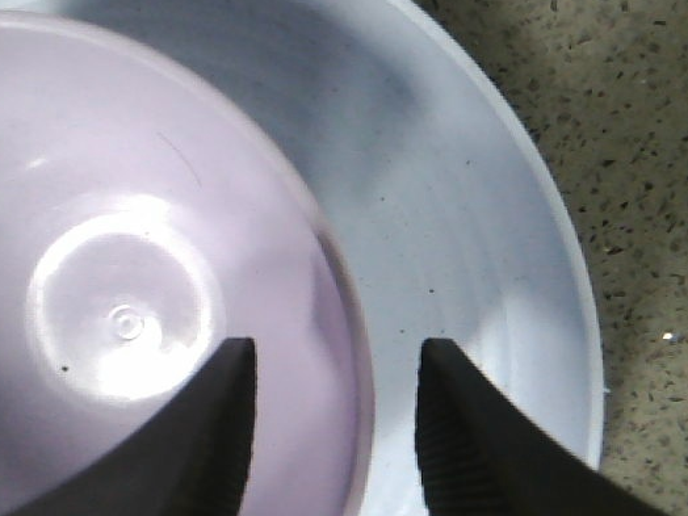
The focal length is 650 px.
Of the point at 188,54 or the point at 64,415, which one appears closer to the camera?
the point at 188,54

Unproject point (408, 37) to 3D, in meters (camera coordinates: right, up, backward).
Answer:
(0.013, 0.044, -0.128)

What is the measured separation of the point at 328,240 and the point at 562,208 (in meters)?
0.053

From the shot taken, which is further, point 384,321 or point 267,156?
point 384,321

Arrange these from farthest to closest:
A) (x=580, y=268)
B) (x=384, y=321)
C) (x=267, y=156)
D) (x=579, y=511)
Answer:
(x=384, y=321) > (x=580, y=268) > (x=267, y=156) > (x=579, y=511)

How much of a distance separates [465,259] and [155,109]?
0.241 ft

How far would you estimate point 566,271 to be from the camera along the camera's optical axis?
5.24 inches

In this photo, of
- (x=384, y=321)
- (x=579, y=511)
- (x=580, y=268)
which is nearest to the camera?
(x=579, y=511)

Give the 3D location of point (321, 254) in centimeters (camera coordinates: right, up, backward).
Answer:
(-0.4, 0.1, -10.7)

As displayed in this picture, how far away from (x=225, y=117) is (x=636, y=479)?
0.137 m

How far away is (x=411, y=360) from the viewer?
159 mm

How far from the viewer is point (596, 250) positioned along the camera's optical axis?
0.159 metres

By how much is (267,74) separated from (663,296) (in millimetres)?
109

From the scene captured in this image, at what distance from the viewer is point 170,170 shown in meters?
0.144

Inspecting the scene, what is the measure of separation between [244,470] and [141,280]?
6.9 cm

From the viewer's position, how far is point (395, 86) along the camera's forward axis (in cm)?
13.6

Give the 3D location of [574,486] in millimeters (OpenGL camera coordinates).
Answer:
(25, -25, -74)

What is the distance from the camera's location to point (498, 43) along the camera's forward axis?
6.02 inches

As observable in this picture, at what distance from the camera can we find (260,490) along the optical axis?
148 mm

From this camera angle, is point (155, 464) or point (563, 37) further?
point (563, 37)

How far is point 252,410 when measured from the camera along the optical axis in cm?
11.4

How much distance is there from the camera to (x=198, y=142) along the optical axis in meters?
0.122

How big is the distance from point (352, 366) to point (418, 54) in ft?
0.210
